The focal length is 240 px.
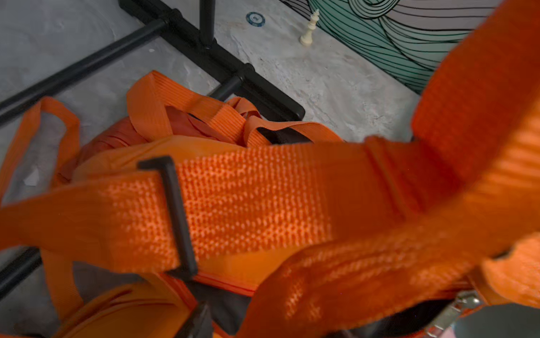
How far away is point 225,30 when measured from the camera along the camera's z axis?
1.528ft

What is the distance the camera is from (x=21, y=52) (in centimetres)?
33.7

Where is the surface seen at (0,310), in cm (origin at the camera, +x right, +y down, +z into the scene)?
(-25.5, 12.4, 21.8)

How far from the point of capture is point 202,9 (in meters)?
0.344

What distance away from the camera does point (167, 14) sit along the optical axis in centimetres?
39.9

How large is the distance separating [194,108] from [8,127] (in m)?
0.224

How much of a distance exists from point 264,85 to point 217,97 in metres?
0.076

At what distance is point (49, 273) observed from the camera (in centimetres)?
22.4

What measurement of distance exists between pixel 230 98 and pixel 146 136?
0.166m

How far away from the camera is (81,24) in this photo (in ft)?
1.264

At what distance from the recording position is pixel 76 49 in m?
0.364

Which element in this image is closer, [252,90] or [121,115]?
[121,115]

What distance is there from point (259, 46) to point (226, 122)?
22.2 cm

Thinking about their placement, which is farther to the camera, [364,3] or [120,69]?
[364,3]

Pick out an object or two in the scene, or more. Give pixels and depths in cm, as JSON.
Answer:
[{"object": "blue-and-white chip", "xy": [255, 19], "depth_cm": 50.2}]

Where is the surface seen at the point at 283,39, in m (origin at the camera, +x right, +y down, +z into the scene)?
(0.026, -0.250, 0.498)

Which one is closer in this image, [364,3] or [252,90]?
[252,90]

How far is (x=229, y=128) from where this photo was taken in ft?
1.075
